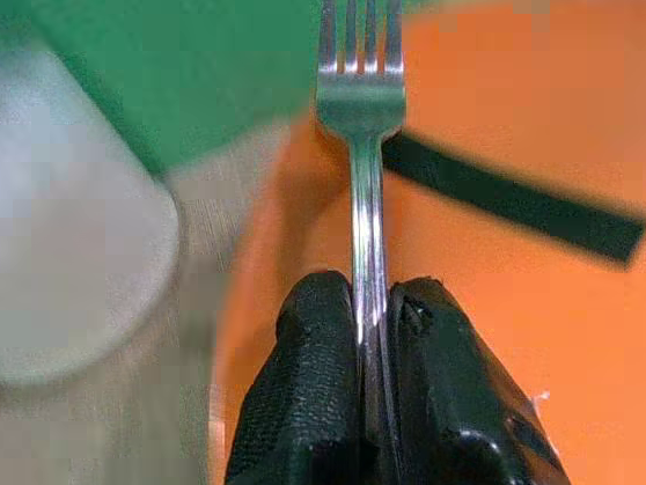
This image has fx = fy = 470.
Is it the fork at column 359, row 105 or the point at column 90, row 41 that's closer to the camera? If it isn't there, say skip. The fork at column 359, row 105.
